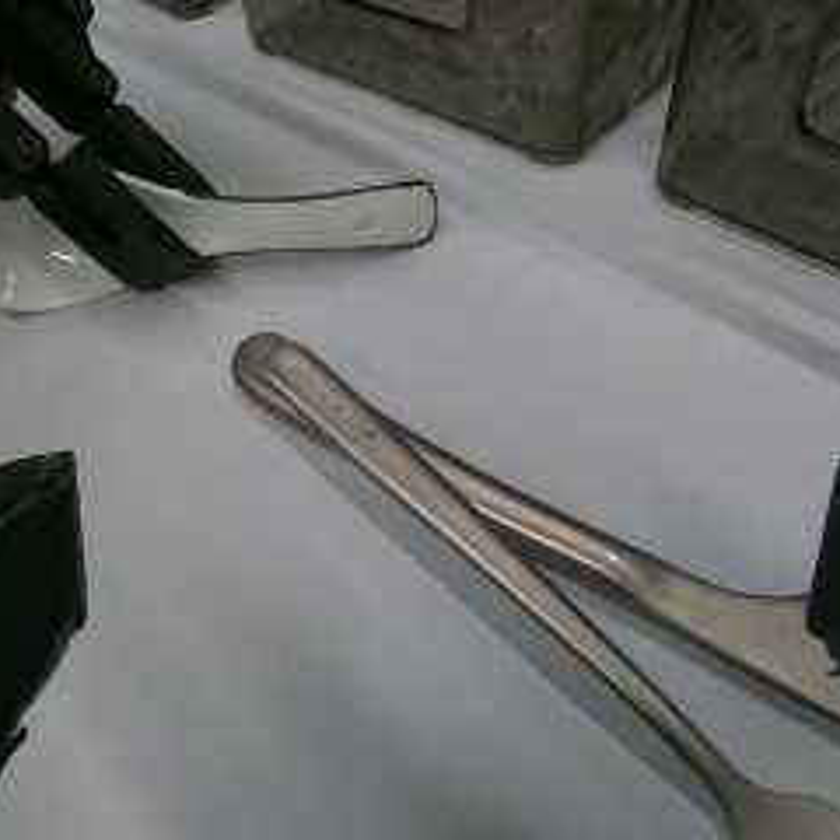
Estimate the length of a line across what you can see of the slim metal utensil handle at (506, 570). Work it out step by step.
Physical size ≈ 13.1 cm
Opposite edges: (273, 352), (741, 789)
Size in the image = √((741 - 273)² + (789 - 352)²) = 640 px
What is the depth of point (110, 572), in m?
0.16
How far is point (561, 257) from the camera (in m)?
0.20
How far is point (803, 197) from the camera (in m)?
0.18
